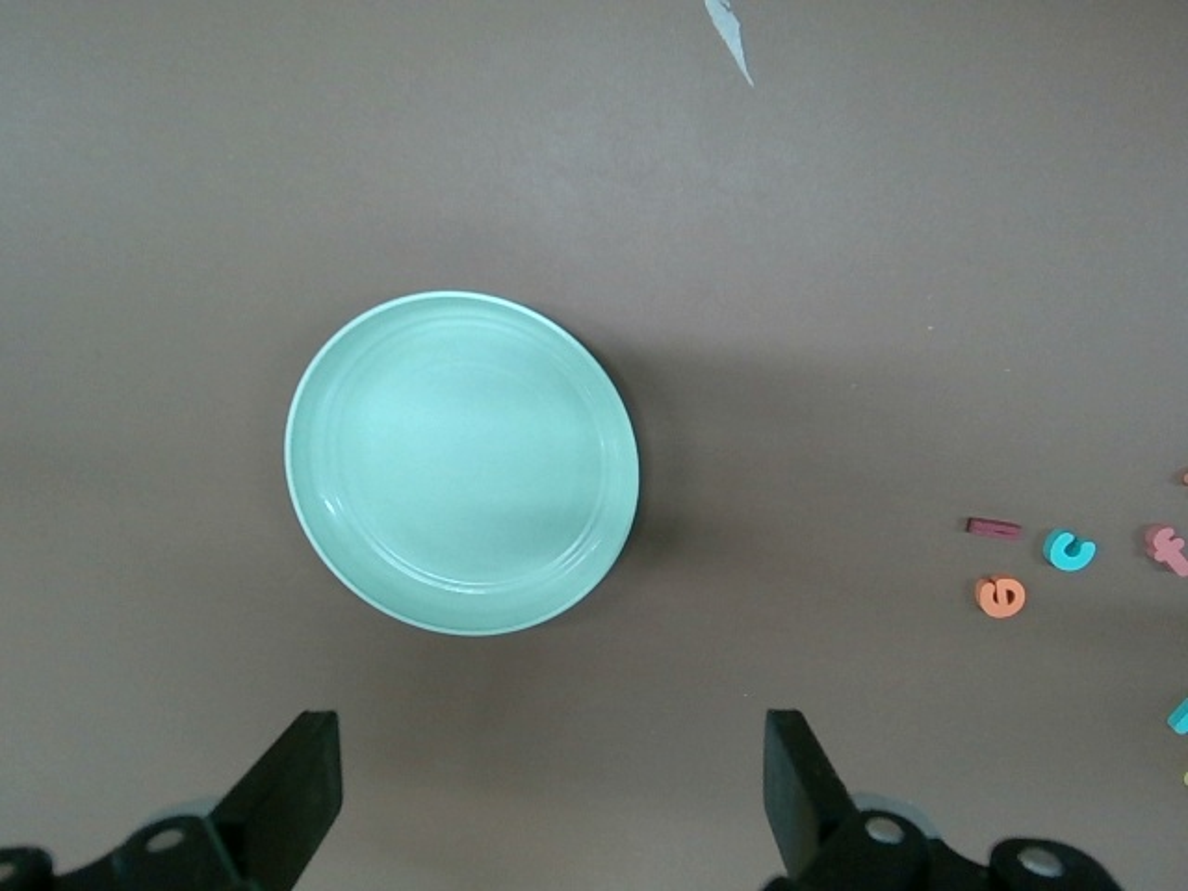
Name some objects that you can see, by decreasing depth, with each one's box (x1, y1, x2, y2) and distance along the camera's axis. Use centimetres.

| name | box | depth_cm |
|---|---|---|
| colorful foam letter | [975, 575, 1027, 618] | 41.6 |
| turquoise plate | [286, 291, 639, 635] | 41.5 |
| colorful foam letter | [1043, 529, 1097, 572] | 41.1 |
| colorful foam letter | [967, 516, 1021, 540] | 40.7 |

